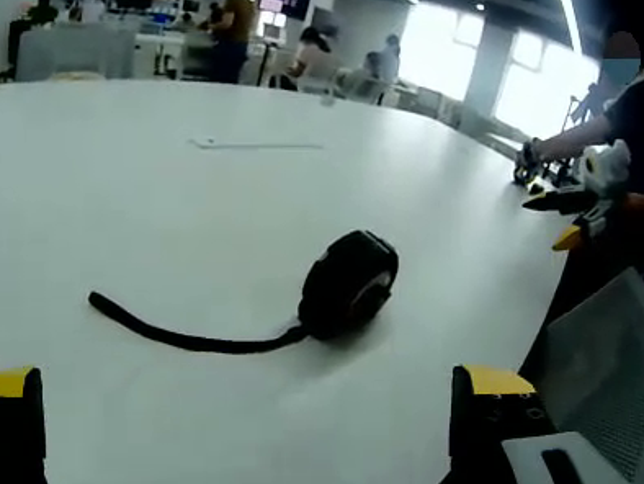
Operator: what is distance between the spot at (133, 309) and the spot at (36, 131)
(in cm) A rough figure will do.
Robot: about 46 centimetres
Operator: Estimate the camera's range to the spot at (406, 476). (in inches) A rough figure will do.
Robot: about 8 inches
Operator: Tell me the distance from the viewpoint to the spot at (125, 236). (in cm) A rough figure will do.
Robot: about 32 centimetres
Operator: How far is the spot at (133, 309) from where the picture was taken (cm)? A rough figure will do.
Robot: about 25 centimetres
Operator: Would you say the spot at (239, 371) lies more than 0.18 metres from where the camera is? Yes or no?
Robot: yes
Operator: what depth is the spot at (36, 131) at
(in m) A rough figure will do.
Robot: about 0.44 metres
